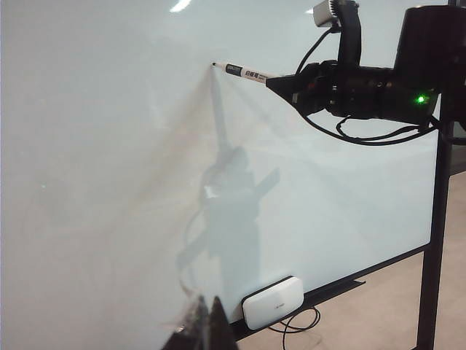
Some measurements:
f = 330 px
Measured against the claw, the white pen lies right.
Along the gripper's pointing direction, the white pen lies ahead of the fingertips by 413 mm.
